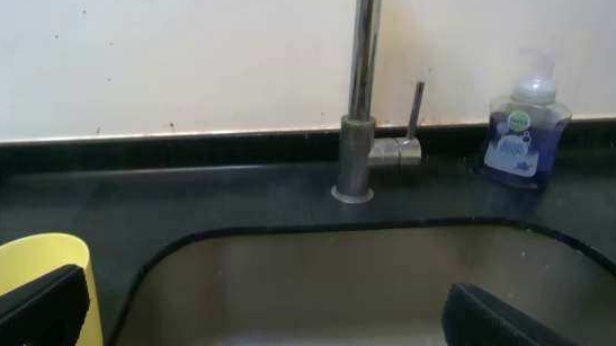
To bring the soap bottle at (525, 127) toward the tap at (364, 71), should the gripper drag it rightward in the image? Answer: No.
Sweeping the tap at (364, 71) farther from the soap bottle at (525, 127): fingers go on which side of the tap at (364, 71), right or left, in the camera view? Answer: Right.
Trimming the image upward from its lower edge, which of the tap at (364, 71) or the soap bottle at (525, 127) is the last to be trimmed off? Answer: The tap.
